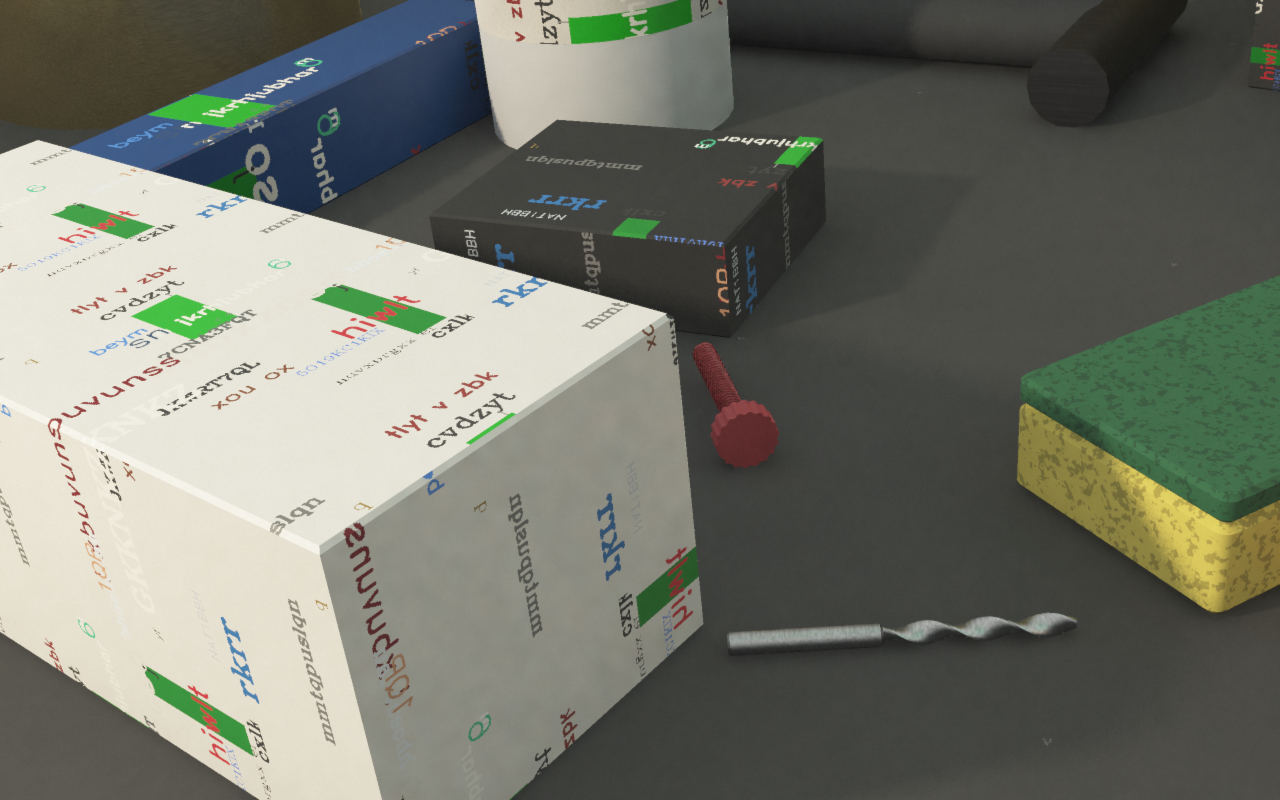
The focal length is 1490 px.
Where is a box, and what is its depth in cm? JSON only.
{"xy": [646, 216], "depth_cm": 39.1}
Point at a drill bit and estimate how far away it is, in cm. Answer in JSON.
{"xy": [884, 634], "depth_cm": 27.4}
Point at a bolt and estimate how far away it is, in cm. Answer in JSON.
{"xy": [737, 419], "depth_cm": 32.6}
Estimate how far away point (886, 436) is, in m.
0.338
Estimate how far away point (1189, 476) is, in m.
0.267
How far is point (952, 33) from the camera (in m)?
0.539
